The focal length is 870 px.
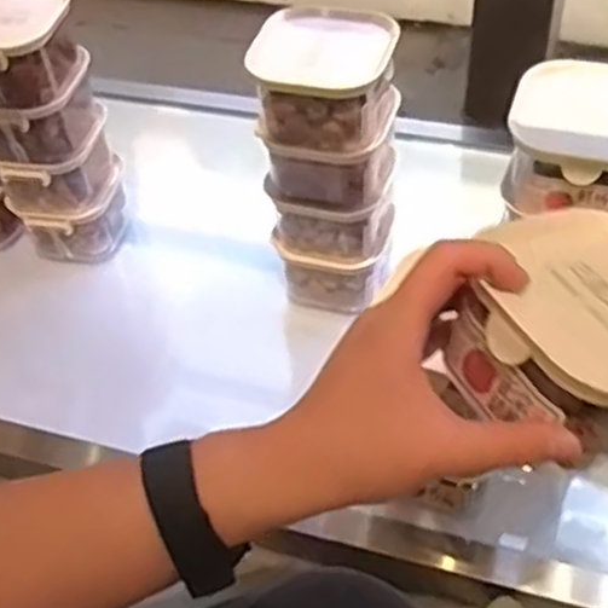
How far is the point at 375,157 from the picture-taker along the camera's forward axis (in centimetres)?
76.4

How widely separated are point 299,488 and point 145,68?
1.233 meters

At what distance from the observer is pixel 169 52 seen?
1.501 m

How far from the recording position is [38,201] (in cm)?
92.0

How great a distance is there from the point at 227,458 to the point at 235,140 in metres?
0.761

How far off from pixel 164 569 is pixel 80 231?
0.572 metres

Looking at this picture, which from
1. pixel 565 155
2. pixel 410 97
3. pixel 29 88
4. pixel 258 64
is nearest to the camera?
pixel 565 155

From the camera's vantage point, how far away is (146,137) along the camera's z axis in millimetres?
1121

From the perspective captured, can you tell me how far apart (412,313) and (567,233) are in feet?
0.323

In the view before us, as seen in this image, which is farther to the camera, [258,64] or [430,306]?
[258,64]

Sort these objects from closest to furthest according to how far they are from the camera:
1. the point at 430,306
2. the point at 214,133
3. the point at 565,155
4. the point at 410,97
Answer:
the point at 430,306, the point at 565,155, the point at 214,133, the point at 410,97

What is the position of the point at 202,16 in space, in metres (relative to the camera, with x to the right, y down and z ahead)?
(-0.174, -0.491, 1.522)

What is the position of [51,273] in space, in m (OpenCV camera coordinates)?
(-0.285, -0.034, 0.990)

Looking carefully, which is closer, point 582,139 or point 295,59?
point 582,139

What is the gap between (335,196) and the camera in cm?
78.0

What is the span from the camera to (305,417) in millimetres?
402

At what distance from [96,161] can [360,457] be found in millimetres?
633

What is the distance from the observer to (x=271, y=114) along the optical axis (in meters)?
0.731

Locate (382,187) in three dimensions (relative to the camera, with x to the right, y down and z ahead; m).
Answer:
(0.071, -0.104, 0.791)

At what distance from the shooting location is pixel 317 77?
70.8cm

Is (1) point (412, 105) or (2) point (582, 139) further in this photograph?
(1) point (412, 105)

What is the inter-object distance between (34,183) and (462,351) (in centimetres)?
61.1

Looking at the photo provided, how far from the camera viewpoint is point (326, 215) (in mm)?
800
